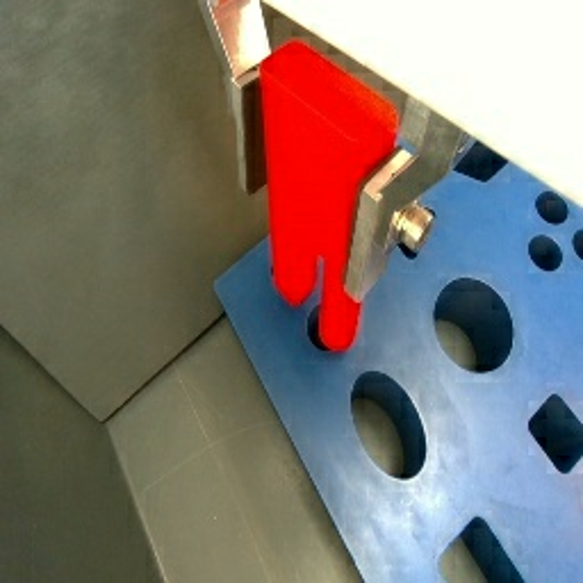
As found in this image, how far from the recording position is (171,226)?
0.768 ft

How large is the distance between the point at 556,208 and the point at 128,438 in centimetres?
30.4

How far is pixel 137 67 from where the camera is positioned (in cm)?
20.9

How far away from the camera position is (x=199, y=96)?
225 millimetres

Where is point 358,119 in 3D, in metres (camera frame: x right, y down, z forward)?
(0.023, -0.041, 0.111)

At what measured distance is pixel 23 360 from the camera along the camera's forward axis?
0.215 metres

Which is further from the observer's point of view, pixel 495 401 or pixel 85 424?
pixel 85 424

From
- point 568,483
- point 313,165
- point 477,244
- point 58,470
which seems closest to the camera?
point 313,165

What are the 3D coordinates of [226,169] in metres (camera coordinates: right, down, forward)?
(-0.039, -0.063, 0.241)

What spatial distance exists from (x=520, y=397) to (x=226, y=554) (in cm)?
17.9

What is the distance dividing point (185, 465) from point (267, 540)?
6.4cm

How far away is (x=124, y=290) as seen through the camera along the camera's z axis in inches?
9.06

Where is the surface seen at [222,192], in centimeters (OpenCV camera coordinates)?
(-4.3, -5.2, 24.3)

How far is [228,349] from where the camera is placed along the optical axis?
10.12 inches

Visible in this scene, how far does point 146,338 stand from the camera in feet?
0.794

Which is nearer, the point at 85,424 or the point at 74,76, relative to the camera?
the point at 74,76

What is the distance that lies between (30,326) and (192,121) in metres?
0.136

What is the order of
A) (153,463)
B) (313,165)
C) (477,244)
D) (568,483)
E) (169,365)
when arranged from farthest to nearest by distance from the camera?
(169,365)
(153,463)
(477,244)
(568,483)
(313,165)

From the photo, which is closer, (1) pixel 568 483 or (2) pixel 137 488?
(1) pixel 568 483

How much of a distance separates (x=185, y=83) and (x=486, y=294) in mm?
206

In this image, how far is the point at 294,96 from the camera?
0.384ft

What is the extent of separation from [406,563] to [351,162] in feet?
0.460

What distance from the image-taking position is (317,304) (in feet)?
0.690
